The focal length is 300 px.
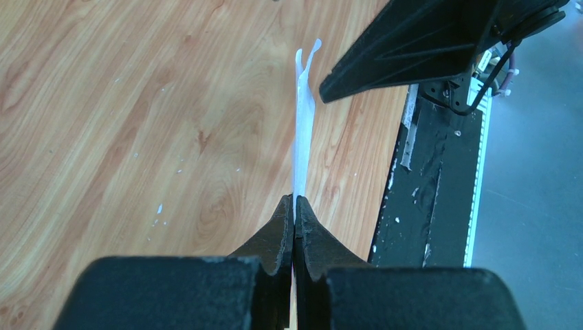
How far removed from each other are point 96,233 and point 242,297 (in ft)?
0.890

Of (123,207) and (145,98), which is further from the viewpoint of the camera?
(145,98)

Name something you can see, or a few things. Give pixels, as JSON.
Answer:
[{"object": "white coffee filter", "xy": [300, 130]}]

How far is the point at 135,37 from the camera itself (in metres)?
0.290

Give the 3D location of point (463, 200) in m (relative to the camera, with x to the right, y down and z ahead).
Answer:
(0.205, 0.040, 0.365)

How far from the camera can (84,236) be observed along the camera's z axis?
0.242 metres

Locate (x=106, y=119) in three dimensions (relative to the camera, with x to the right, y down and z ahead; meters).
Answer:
(-0.172, -0.044, 0.267)

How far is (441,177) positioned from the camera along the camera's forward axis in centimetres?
36.3

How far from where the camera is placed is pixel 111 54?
0.280 m

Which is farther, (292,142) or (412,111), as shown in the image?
(412,111)

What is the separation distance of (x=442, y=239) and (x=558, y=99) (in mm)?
342

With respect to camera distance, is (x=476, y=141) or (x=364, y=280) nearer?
(x=364, y=280)

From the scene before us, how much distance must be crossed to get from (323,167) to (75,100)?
24.2cm

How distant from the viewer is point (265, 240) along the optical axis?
0.296 ft

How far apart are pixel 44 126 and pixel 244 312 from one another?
30.8 cm

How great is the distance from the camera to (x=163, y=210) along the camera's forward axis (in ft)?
0.868

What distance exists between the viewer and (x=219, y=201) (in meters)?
0.281

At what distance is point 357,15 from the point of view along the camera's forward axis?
385 mm
